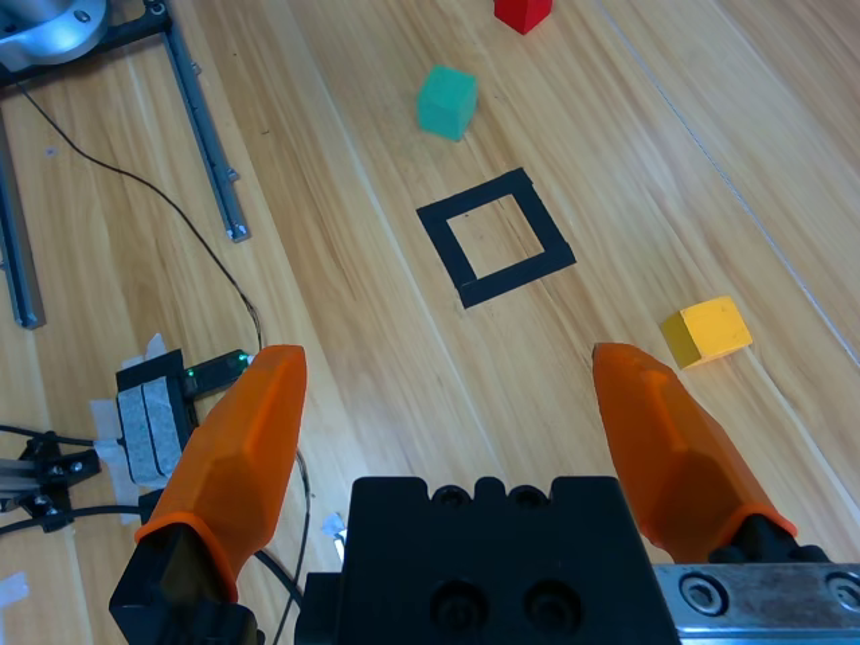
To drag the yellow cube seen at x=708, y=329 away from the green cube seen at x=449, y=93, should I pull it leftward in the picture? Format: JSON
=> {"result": "no"}
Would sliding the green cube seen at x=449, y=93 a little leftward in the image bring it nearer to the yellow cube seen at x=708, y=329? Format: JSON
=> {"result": "no"}
